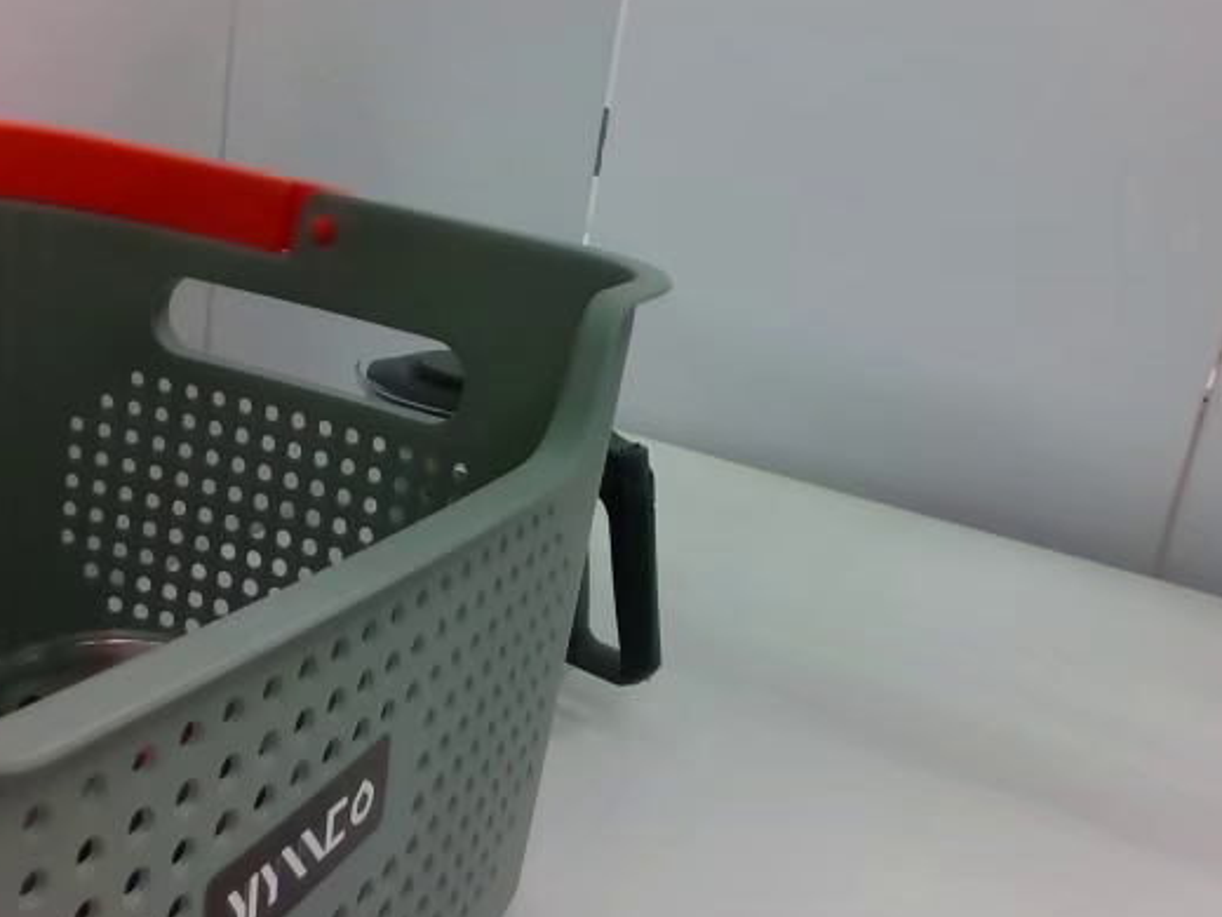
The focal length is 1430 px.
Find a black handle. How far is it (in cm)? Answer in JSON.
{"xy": [628, 664], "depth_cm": 53.8}
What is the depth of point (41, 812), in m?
0.192
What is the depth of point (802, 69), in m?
0.885
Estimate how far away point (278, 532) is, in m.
0.470
